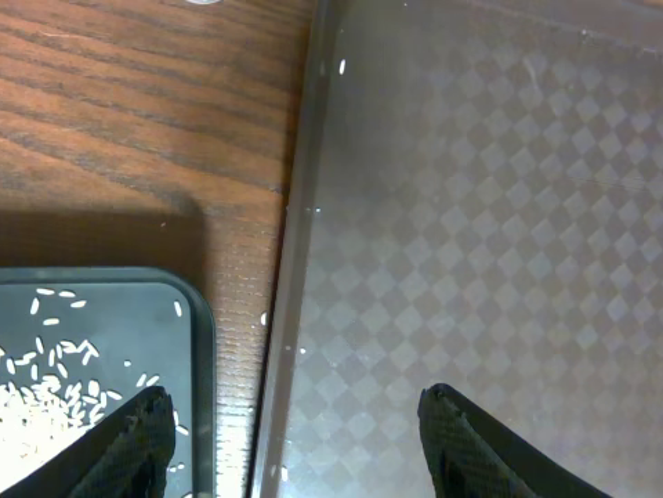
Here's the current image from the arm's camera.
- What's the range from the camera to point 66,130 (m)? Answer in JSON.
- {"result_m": 0.185}
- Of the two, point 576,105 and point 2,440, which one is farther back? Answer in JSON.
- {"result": "point 576,105"}
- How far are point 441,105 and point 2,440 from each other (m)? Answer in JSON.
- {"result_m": 0.254}
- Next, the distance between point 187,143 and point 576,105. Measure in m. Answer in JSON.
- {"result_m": 0.208}
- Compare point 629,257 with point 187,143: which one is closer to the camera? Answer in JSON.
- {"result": "point 187,143"}
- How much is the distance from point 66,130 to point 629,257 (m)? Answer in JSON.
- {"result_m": 0.299}
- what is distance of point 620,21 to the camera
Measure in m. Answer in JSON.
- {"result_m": 0.262}
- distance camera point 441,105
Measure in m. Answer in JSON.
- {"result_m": 0.232}
